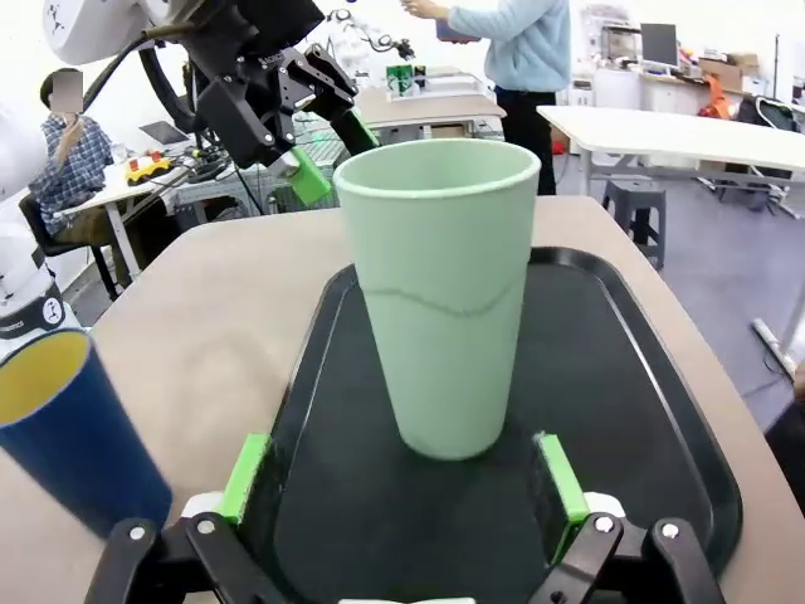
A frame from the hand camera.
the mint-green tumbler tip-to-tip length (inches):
6.7
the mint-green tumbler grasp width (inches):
2.9
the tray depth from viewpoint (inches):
8.8
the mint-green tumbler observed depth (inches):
6.3
